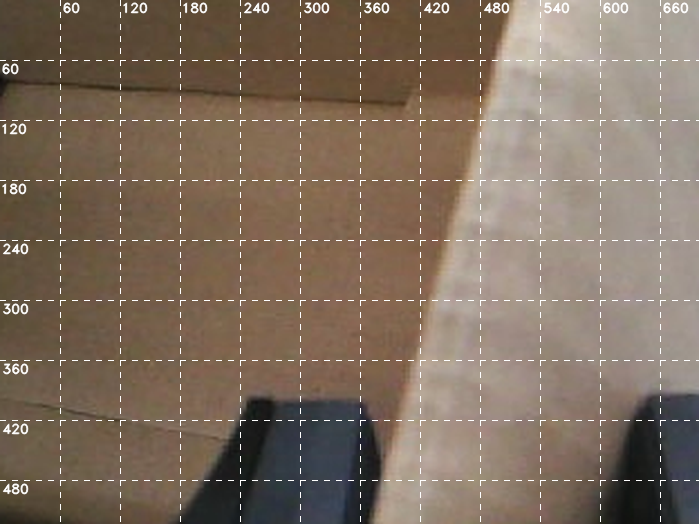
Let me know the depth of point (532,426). 86 millimeters.
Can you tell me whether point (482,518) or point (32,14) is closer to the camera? Point (482,518).
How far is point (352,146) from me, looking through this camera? 376 millimeters.
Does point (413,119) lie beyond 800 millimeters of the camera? No.
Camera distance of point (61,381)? 382 millimeters.
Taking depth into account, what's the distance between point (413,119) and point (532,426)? 290 millimeters.
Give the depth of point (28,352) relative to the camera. 393 millimeters.
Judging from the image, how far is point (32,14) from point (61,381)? 122 millimeters.
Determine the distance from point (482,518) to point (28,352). 332 millimeters.
